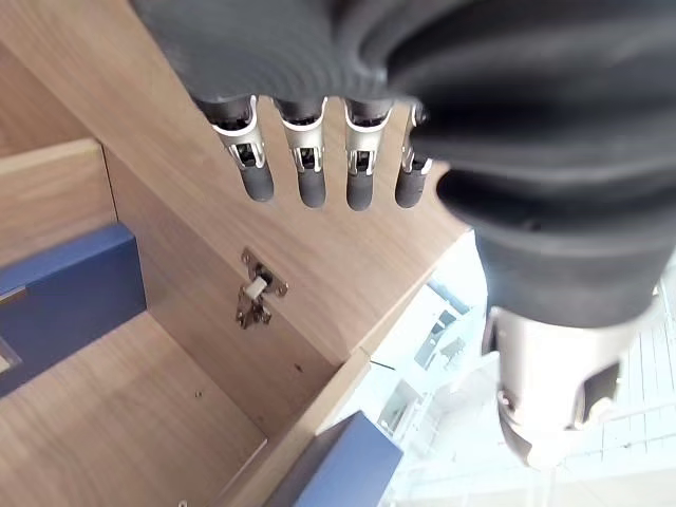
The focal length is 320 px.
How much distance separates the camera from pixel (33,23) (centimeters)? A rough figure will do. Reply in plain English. The z-distance from the camera to pixel (33,23) is 33 cm.
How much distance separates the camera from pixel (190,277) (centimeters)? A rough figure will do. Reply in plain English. The z-distance from the camera to pixel (190,277) is 39 cm.
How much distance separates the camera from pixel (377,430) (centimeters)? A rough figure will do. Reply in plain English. The z-distance from the camera to pixel (377,430) is 20 cm.
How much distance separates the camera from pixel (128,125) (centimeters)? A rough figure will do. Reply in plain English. The z-distance from the camera to pixel (128,125) is 31 cm.
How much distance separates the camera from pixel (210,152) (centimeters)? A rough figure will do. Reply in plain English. The z-distance from the camera to pixel (210,152) is 28 cm.
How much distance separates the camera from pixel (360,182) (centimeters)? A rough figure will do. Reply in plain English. The z-distance from the camera to pixel (360,182) is 15 cm.
